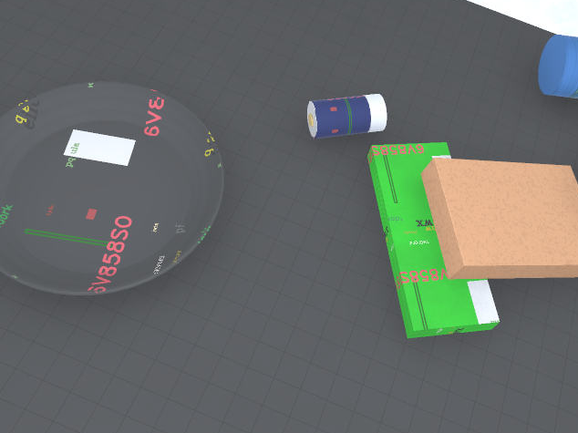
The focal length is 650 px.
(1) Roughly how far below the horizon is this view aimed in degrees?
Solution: 61
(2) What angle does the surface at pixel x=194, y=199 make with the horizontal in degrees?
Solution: 31
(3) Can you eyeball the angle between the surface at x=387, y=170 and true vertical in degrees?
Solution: 90
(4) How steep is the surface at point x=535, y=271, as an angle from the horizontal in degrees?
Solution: 90
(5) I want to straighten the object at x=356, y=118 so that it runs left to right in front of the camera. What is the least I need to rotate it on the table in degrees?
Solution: 13
